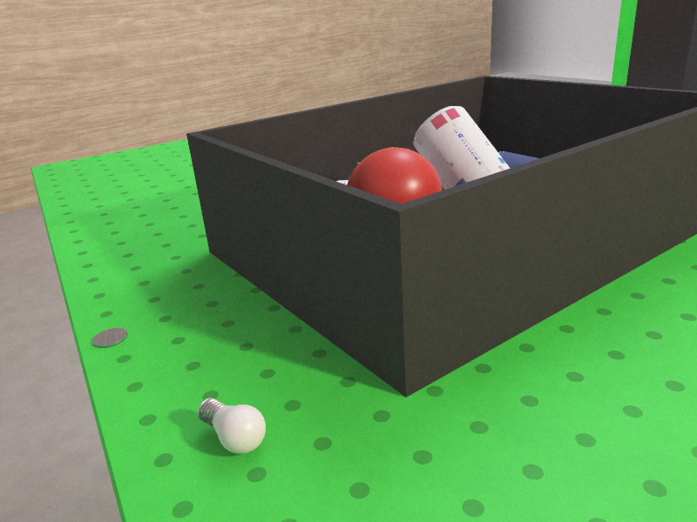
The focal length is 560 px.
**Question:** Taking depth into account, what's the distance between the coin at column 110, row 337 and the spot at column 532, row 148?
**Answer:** About 51.7 cm

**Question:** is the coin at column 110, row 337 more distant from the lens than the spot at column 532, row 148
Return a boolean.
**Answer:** False

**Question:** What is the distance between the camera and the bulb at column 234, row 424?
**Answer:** About 29.4 cm

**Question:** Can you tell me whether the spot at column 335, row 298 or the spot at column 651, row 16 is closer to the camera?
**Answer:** The spot at column 335, row 298

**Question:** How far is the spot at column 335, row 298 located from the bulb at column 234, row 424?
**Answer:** About 11.3 cm

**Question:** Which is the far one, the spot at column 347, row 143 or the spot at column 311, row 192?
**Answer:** The spot at column 347, row 143

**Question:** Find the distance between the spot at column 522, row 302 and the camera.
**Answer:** About 38.2 cm

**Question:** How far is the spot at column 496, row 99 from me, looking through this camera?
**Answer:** About 70.1 cm

